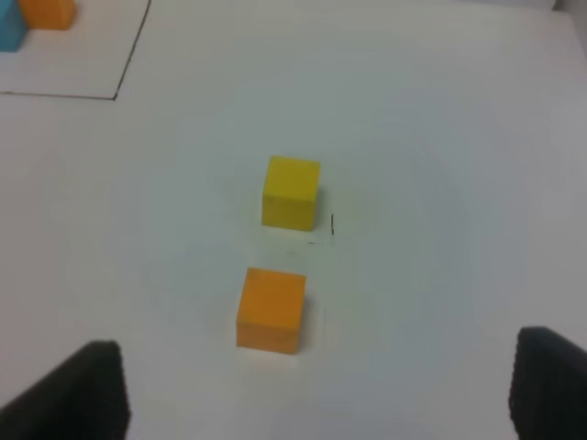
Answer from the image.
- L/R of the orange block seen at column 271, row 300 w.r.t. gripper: Left.
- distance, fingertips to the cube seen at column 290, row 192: 308 mm.
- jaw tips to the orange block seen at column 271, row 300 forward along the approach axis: 220 mm.
